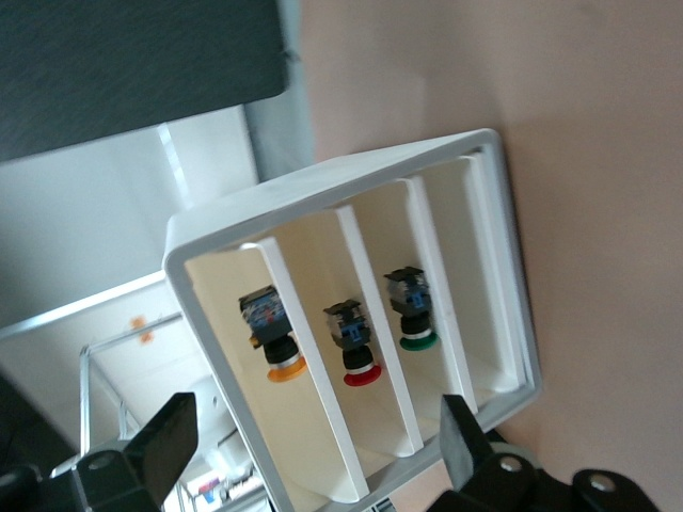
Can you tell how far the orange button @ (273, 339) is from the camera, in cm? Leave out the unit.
34.6
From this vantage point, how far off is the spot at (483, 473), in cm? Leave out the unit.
10.1
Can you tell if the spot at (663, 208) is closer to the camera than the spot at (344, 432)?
Yes
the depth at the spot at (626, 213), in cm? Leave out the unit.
28.7
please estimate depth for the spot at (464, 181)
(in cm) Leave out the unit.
38.7
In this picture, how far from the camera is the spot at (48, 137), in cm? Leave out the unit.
229.2
